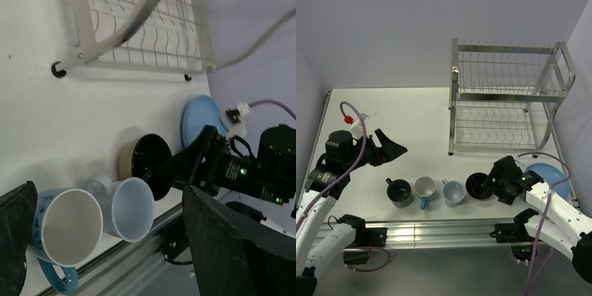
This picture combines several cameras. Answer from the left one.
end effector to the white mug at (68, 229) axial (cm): 7.8
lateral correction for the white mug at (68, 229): left
